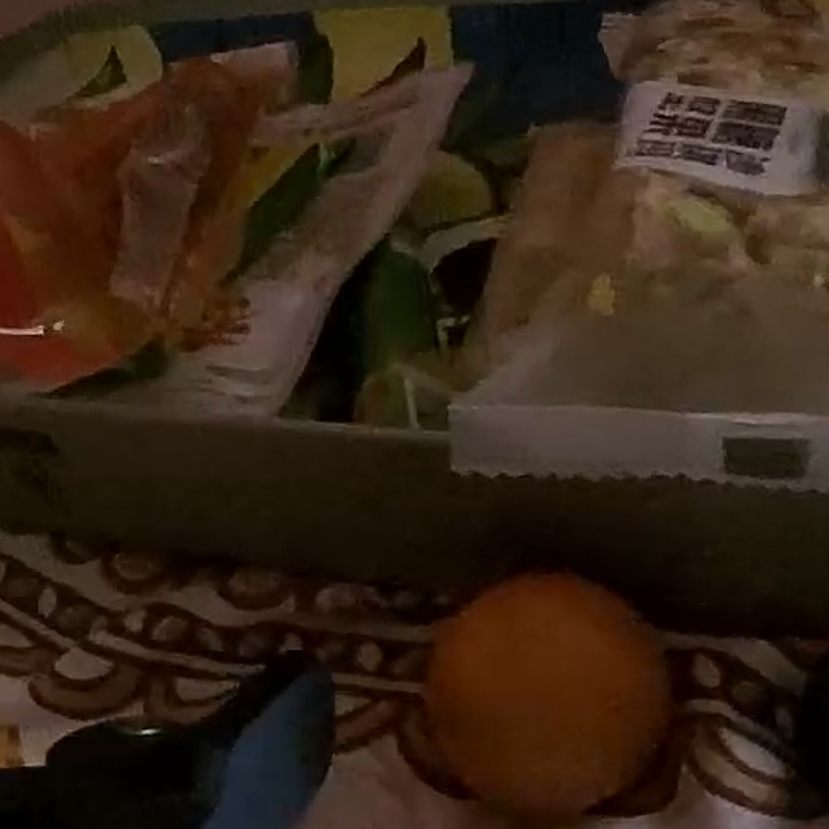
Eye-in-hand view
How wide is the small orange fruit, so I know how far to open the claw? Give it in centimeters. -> about 3.2 centimeters
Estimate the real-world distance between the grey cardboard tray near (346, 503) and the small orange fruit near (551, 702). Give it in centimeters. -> about 4.6 centimeters
